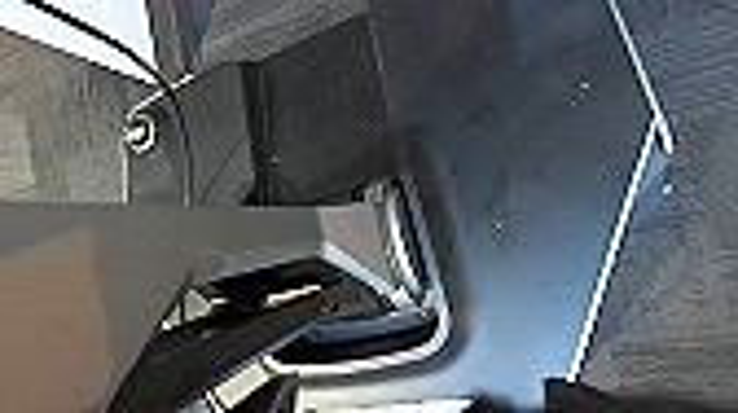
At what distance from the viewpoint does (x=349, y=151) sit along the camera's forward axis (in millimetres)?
470

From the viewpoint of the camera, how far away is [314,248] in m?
0.240

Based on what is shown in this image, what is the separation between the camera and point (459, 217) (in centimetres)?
38.9

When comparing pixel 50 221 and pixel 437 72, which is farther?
pixel 437 72

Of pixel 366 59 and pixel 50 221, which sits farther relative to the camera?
pixel 366 59

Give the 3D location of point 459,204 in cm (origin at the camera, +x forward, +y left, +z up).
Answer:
(39.1, -10.2, 0.6)

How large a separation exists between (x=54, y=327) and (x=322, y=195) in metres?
0.378

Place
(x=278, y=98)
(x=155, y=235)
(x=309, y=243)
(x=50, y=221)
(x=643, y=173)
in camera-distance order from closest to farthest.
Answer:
1. (x=50, y=221)
2. (x=155, y=235)
3. (x=309, y=243)
4. (x=643, y=173)
5. (x=278, y=98)

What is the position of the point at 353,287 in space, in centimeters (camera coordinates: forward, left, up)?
(27.9, 0.4, -5.7)

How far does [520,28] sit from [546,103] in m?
0.085

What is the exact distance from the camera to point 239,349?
168mm

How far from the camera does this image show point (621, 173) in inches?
13.49

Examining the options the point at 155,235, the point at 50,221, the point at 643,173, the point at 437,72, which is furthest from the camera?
the point at 437,72

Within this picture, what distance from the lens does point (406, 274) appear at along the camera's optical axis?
1.063 ft

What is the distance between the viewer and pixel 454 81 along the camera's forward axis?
1.338 feet

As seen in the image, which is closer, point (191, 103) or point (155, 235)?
point (155, 235)

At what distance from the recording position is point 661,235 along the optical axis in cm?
53.0

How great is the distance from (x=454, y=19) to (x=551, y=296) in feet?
0.994

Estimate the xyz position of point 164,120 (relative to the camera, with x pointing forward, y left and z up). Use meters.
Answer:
(0.549, 0.279, 0.128)

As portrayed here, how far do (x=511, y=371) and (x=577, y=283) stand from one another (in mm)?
101

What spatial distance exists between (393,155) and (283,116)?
17.4cm

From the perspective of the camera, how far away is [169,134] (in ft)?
1.784

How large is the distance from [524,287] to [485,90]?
20.2cm
